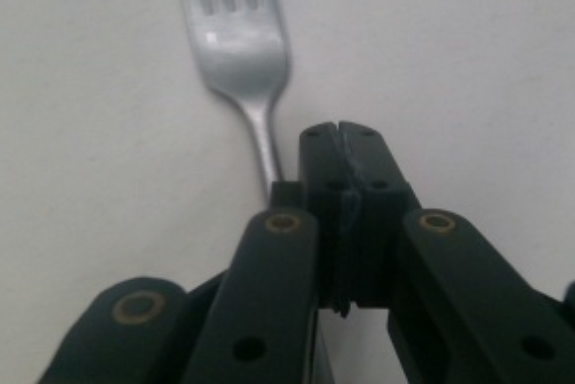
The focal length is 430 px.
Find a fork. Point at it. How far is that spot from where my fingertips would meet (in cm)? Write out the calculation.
Where the fingertips would meet: at (326, 182), depth ≈ 10.8 cm
Fork: at (233, 16), depth ≈ 11.0 cm
Forward = object depth - fingertip depth = 11.0 - 10.8 = 0.2 cm
Right of the fingertips ≈ -2.4 cm
Down from the fingertips ≈ -4.3 cm
Straight-line distance = √(forward² + right² + down²) = √(0.2² + (-2.4)² + (-4.3)²) = 4.9 cm
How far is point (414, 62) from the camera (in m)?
0.119
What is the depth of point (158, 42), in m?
0.108
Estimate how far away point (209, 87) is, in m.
0.110
